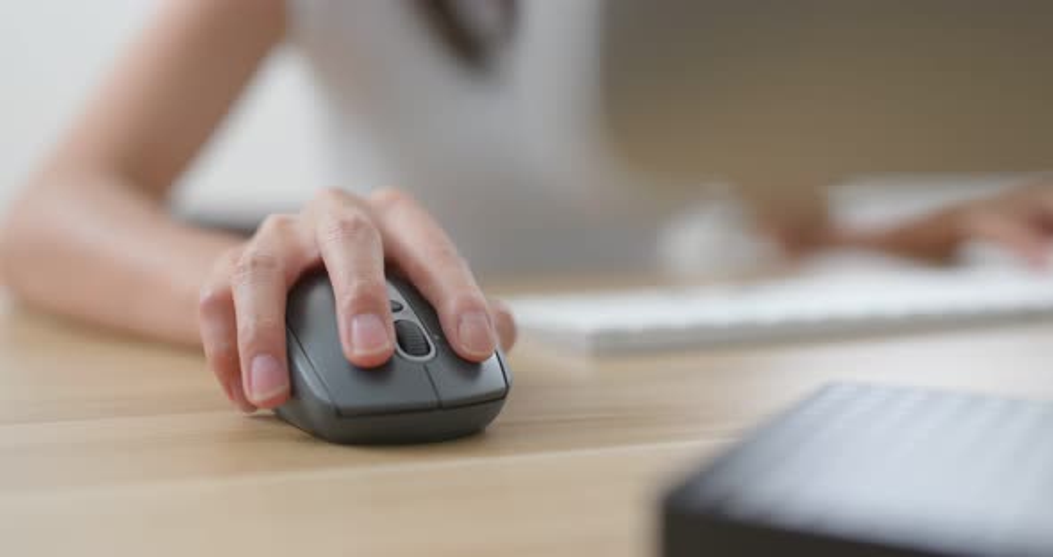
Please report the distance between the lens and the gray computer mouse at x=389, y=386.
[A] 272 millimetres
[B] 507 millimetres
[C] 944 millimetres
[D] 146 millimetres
[B] 507 millimetres
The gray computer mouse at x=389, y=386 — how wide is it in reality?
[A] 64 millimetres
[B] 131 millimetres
[A] 64 millimetres
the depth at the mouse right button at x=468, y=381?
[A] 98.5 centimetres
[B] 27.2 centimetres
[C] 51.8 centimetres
[C] 51.8 centimetres
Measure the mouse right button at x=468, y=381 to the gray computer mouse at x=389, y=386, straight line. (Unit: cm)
2.5 centimetres
